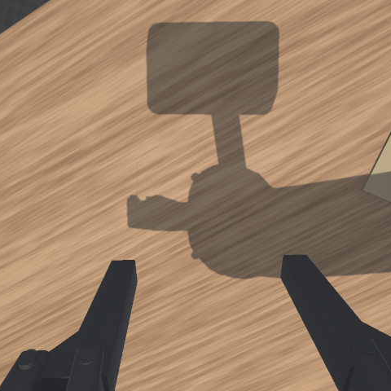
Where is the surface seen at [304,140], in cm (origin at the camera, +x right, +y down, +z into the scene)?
(6.9, -3.5, 17.9)

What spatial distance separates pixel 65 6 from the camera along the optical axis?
0.575ft

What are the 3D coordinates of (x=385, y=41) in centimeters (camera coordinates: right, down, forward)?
(11.4, -9.3, 17.2)

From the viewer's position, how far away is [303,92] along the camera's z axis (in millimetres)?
176

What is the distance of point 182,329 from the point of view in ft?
0.64

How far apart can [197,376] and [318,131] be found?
0.613 feet

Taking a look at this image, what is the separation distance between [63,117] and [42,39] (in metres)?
0.05

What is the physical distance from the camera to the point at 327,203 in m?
0.18

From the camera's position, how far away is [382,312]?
0.19 m

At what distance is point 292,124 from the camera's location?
7.03 inches

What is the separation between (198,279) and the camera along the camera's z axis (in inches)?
7.55

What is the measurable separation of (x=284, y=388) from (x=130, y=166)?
0.615 feet

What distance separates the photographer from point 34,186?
189 mm

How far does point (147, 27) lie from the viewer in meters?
0.17

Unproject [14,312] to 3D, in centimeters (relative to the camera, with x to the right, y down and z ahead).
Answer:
(-13.3, 8.6, 19.9)

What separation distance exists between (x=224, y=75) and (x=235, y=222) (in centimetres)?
9.5
